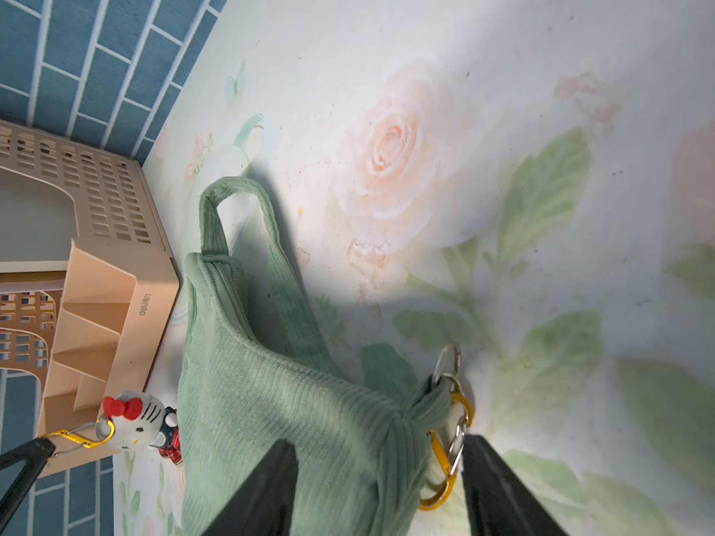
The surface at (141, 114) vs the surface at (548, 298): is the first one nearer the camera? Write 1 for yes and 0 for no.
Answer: 0
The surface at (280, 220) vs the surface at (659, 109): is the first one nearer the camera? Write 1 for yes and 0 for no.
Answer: 0
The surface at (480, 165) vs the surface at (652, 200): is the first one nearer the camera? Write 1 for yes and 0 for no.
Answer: 0
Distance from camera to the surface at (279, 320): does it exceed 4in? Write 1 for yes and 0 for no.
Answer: 1
